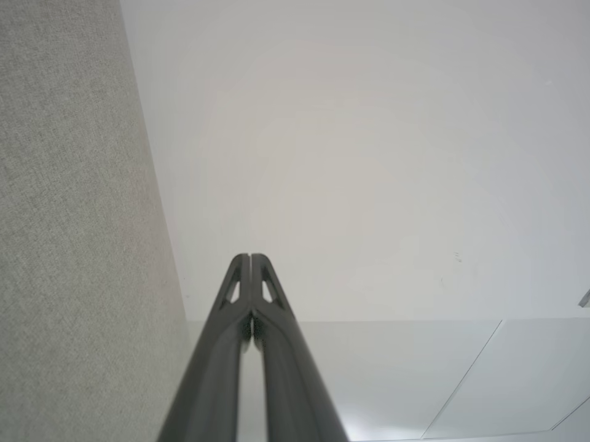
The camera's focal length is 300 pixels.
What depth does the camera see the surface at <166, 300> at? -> Approximately 0.411 m.
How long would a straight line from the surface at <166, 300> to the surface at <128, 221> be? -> Close to 0.171 m.
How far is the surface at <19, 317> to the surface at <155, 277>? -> They're about 0.219 m apart.
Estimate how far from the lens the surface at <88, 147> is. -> 0.214 m from the camera.
